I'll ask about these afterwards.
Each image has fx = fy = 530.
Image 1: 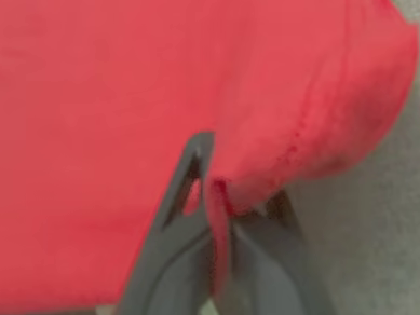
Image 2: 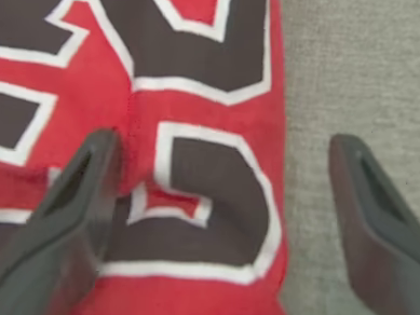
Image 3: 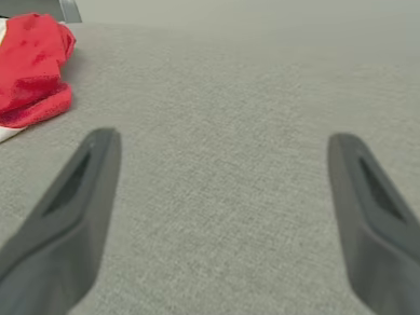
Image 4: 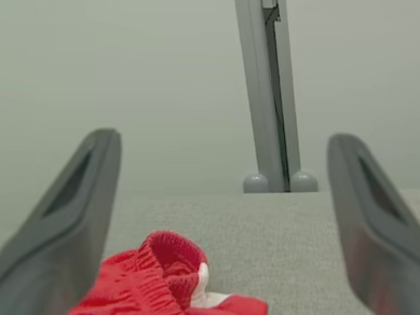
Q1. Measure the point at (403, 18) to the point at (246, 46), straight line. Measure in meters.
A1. 0.205 meters

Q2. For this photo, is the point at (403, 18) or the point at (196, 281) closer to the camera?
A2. the point at (196, 281)

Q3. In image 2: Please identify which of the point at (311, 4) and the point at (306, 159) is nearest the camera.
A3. the point at (306, 159)

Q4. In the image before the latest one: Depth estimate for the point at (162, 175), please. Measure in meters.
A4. 0.306 meters

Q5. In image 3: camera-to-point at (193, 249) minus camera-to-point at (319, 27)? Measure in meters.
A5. -0.498 meters

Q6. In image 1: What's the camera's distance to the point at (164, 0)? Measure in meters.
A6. 0.228 meters

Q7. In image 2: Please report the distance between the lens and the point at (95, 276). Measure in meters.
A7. 0.092 meters

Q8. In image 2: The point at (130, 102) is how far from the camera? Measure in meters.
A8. 0.111 meters

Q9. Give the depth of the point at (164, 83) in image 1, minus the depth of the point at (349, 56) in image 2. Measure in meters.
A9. 0.059 meters

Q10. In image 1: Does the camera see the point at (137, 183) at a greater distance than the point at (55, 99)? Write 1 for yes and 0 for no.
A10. 0

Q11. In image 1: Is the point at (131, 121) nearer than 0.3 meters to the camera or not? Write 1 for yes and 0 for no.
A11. 1

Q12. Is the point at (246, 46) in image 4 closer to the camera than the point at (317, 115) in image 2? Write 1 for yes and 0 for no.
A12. 0

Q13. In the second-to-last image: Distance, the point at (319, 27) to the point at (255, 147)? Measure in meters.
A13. 0.492 meters

